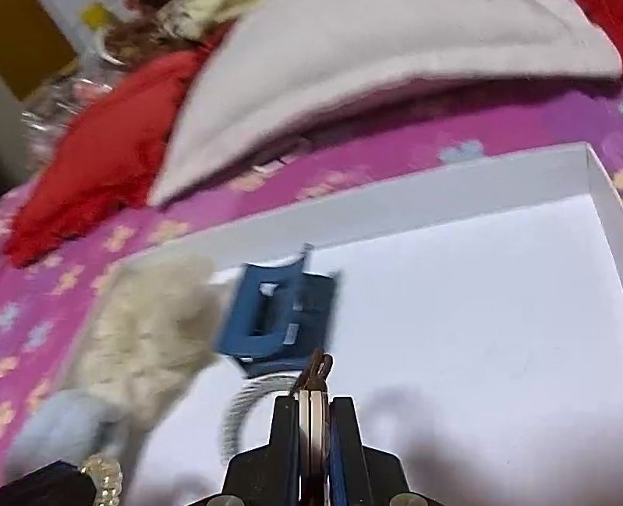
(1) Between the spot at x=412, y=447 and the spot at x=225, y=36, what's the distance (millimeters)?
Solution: 481mm
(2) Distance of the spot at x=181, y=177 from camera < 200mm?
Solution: nope
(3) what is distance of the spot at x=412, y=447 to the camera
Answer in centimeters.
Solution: 19cm
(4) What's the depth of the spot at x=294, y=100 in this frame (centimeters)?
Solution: 37cm
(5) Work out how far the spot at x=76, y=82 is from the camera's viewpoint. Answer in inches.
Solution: 37in
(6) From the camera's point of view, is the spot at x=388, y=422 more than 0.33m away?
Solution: nope
